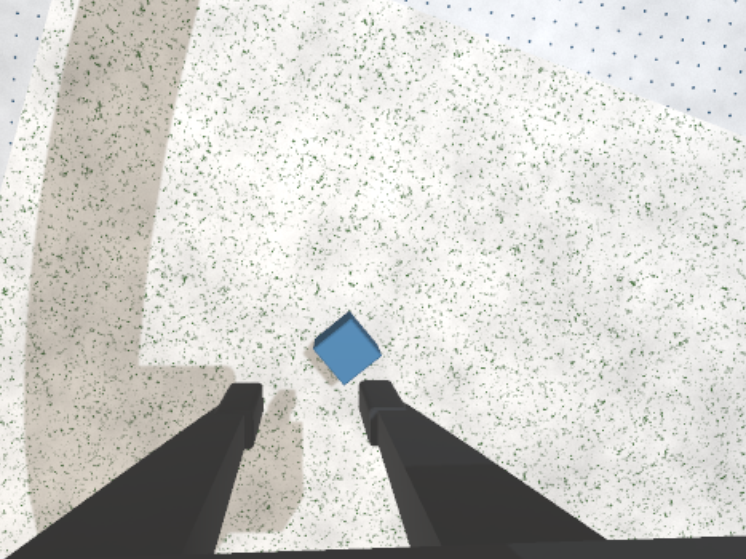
Is the block leftward or rightward of the gripper? right
Quick one: depth of the block? Use m. 0.266 m
Pixel (x=566, y=385) right of the gripper? (yes/no) yes
What forward distance along the tool axis separates the fingertips from pixel (x=226, y=366)? Use m. 0.155 m
How far away along the pointing direction is pixel (x=566, y=385) from the gripper fingertips? Use m. 0.143 m
how much left or right till im lined up with pixel (x=226, y=366)
Use m. left 0.056 m
